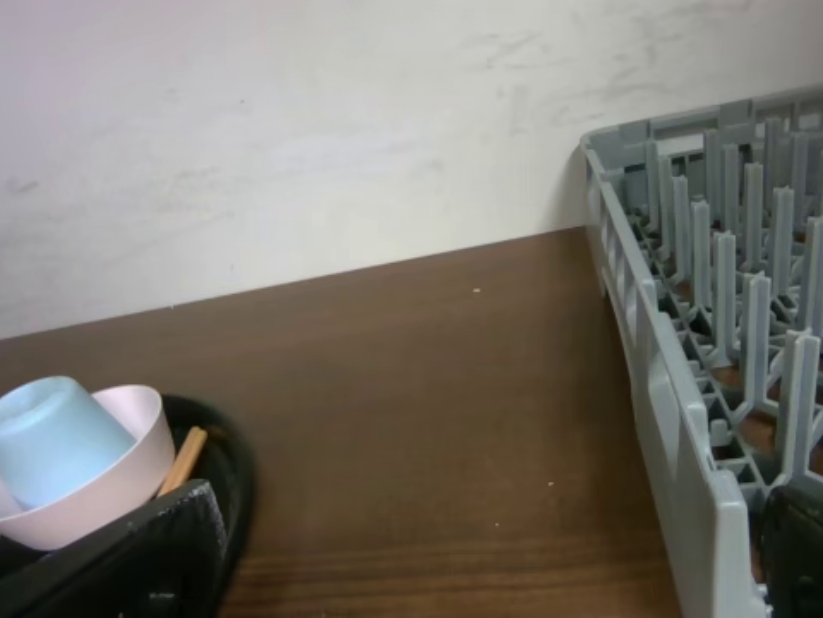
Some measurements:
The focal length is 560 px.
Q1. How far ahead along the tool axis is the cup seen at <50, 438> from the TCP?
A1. 18.5 centimetres

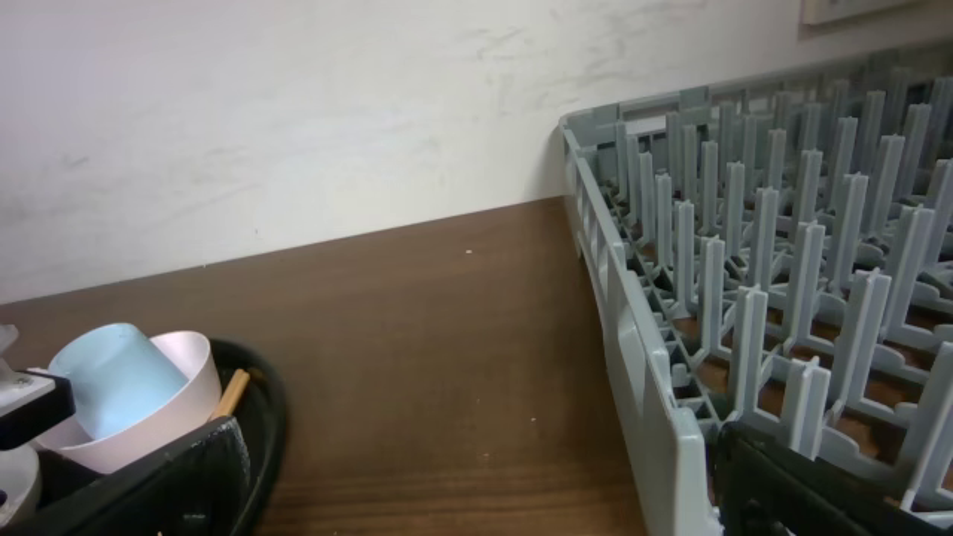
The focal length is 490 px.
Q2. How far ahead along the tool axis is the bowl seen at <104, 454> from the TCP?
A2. 16.2 centimetres

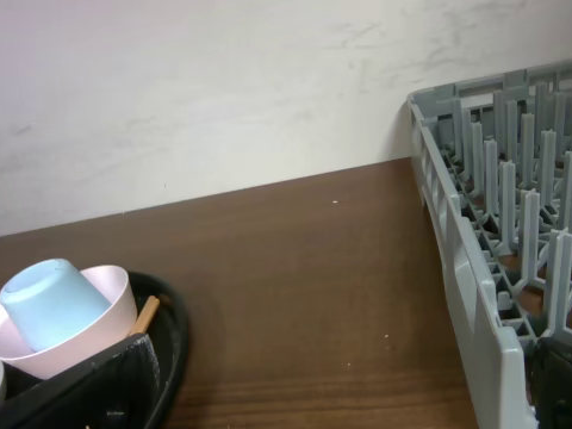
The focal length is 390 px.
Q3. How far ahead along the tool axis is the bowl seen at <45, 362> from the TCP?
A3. 16.3 centimetres

